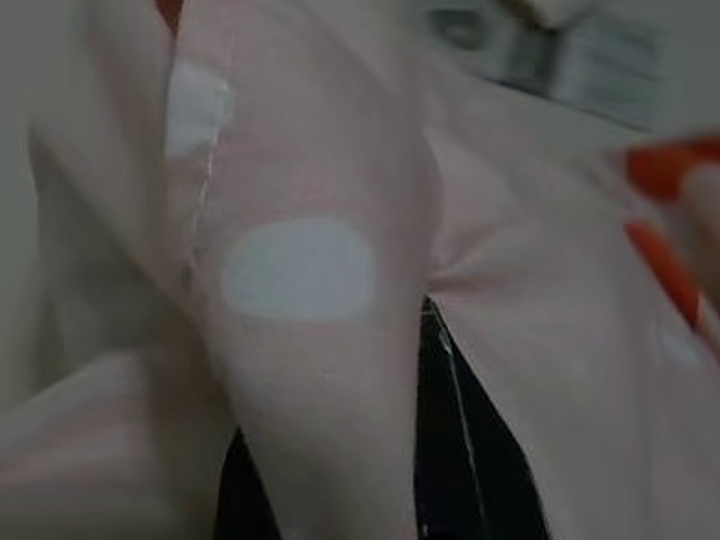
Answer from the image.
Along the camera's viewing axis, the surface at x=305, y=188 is 7.3 centimeters out.
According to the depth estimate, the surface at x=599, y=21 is 61.0 centimeters from the camera.
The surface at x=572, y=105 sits 54.7 centimeters from the camera.
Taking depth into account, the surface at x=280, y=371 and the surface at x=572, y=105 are 52.5 centimeters apart.
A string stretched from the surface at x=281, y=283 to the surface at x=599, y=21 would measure 61.5 centimeters.
